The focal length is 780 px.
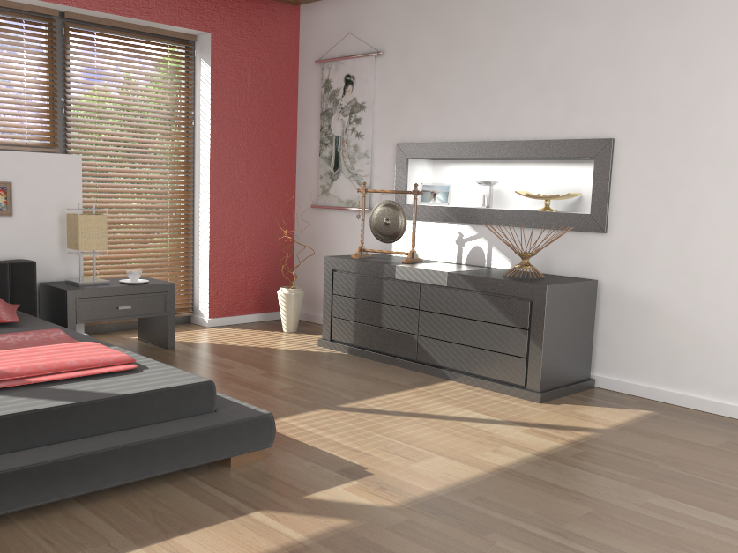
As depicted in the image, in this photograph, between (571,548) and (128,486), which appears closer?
(571,548)

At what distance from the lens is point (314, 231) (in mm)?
6073

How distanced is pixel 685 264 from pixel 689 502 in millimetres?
1600

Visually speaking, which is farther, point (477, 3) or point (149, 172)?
point (149, 172)

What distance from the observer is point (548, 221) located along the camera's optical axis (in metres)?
4.56

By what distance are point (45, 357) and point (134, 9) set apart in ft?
9.70

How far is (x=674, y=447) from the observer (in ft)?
11.0

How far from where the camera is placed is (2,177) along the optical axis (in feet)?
14.9

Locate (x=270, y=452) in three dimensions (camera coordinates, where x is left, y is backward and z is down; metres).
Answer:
(0.39, -3.09, 0.70)

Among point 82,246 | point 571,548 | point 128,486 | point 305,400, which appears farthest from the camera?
point 82,246

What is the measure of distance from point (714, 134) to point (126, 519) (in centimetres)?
321

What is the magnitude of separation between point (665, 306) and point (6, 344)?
126 inches

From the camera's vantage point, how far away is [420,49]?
521 cm

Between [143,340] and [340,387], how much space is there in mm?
1677

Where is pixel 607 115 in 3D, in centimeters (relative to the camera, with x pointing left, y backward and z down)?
(-129, -428, -87)

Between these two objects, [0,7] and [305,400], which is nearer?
[305,400]

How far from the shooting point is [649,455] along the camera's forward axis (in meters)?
3.24

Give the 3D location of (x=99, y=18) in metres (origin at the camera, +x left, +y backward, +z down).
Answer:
(1.76, -5.12, -1.68)

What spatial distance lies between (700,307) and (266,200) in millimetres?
3284

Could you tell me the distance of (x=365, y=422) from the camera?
11.6 feet

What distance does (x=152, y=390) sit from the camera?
2.79m

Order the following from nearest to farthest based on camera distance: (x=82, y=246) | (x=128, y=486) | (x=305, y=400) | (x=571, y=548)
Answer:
(x=571, y=548)
(x=128, y=486)
(x=305, y=400)
(x=82, y=246)

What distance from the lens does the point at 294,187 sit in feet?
20.3
